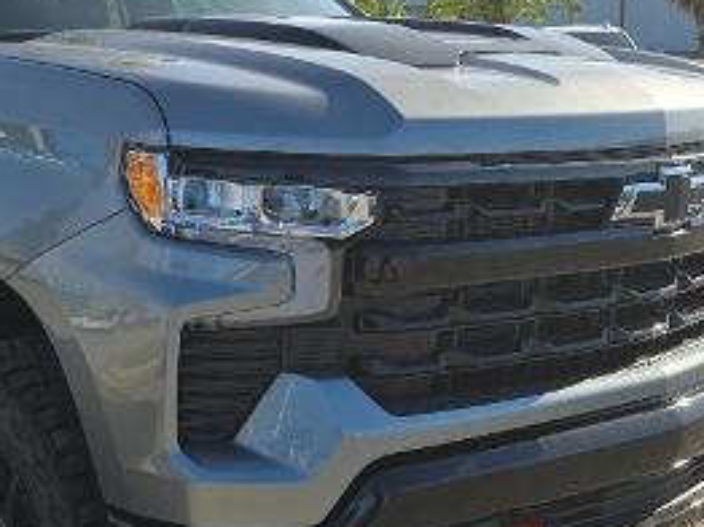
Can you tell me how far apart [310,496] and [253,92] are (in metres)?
0.71

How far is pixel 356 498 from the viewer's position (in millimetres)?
2140

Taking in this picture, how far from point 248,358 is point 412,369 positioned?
0.29 m

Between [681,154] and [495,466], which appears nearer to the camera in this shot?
[495,466]

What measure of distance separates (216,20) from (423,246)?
3.78ft

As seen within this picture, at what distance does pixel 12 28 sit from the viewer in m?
3.14

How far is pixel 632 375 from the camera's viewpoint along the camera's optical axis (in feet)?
8.37

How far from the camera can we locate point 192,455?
216 centimetres

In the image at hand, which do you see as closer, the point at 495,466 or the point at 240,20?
the point at 495,466

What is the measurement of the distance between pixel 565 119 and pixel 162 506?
3.36ft

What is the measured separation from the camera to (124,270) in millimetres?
2185

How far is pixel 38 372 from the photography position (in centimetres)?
247

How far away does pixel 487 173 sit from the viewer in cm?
229

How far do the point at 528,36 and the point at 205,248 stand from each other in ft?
4.81

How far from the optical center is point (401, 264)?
2.18m

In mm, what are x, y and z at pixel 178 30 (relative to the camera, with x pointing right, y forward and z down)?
(-413, 3027, -555)

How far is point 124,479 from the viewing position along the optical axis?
87.9 inches

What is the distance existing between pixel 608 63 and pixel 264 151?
3.43 ft

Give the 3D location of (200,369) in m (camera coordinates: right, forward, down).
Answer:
(-0.26, 2.15, 0.18)

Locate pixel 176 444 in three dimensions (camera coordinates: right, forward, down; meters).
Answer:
(-0.30, 2.16, 0.31)

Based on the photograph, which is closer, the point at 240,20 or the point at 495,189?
the point at 495,189
